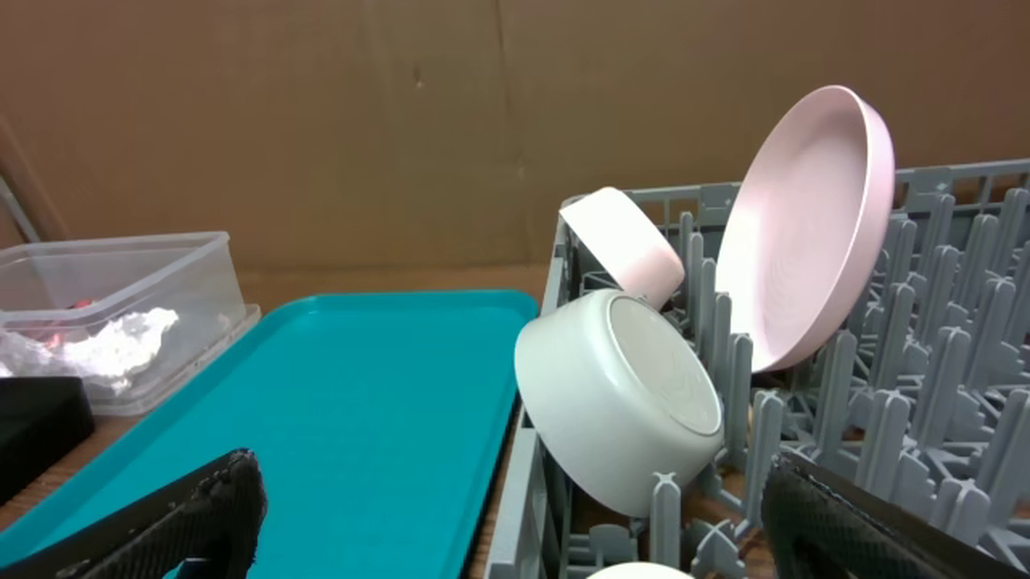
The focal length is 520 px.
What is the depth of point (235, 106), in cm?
64.9
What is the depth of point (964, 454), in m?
0.292
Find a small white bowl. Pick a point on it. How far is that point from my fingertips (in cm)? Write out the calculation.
Where the fingertips would meet: pixel (509, 479), depth: about 9.5 cm
Small white bowl: pixel (620, 401), depth: about 22.2 cm
Ahead = object depth - fingertip depth = 22.2 - 9.5 = 12.7 cm
Right of the fingertips: about 4.7 cm
Down from the fingertips: about 1.4 cm
Distance = sqrt(ahead^2 + right^2 + down^2) = sqrt(12.7^2 + 4.7^2 + 1.4^2) = 13.6 cm
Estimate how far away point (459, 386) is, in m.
0.432
